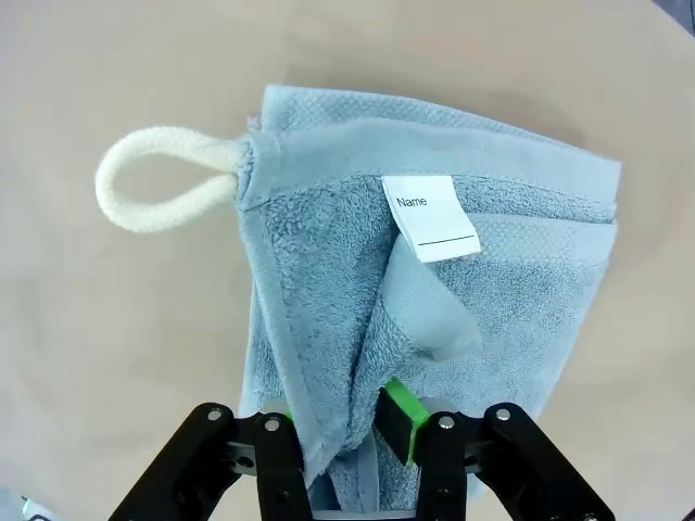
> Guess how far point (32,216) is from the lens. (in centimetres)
The camera is 16.9 cm from point (32,216).
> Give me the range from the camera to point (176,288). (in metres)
Around 0.187 m.
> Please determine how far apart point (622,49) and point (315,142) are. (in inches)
Straight line: 6.4 in.
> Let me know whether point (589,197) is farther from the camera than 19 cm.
No.
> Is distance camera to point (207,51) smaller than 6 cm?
No.
